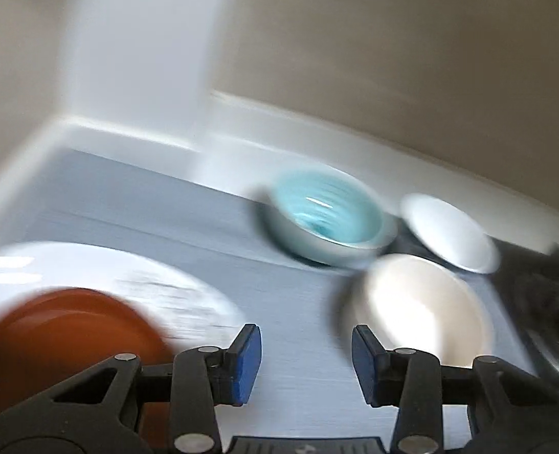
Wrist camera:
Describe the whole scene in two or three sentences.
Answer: A blurry view shows several dishes on a grey surface, with a reddish-brown one by a large white plate on the left and teal, cream and white ones towards the right. A pale border runs along the back of the surface. Dark gripper fingers, two with blue tips, reach in from the bottom edge.
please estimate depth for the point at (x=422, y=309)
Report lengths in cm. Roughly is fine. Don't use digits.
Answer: Thirty-four centimetres.
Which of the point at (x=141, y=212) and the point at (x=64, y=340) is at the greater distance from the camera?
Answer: The point at (x=141, y=212).
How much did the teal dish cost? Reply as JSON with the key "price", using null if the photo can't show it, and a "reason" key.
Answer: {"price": null, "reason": "The photo does not show what the dish cost."}
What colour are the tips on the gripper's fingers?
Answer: Blue
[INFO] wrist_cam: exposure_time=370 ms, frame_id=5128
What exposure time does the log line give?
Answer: 370 ms
